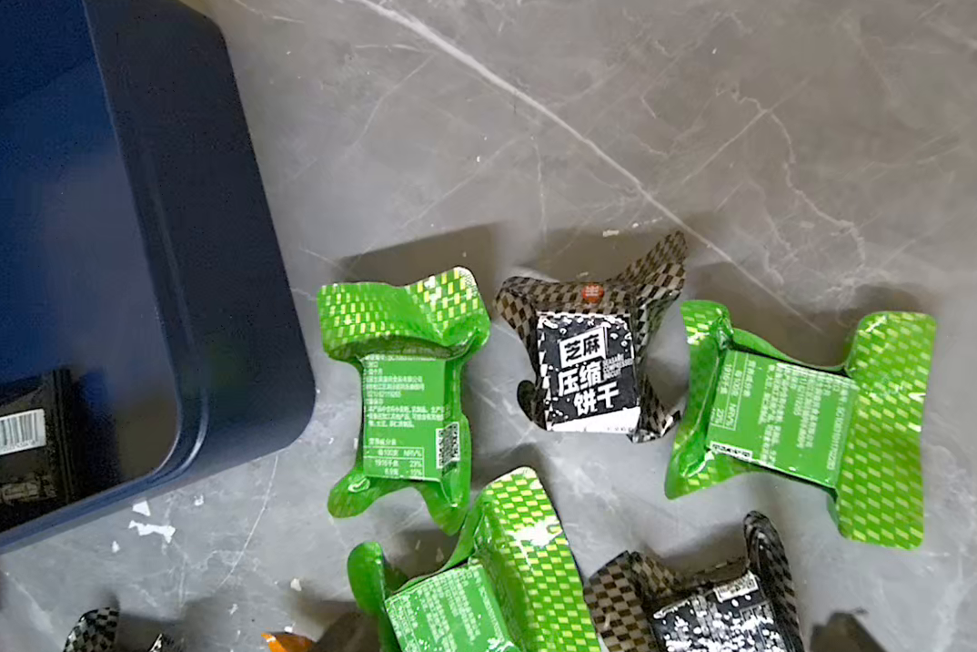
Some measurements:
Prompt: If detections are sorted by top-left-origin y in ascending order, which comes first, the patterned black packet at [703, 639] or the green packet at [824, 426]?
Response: The green packet

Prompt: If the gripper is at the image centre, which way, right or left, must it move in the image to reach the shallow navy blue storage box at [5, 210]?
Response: Left

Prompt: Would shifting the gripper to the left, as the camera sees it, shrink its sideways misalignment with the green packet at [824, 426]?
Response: No

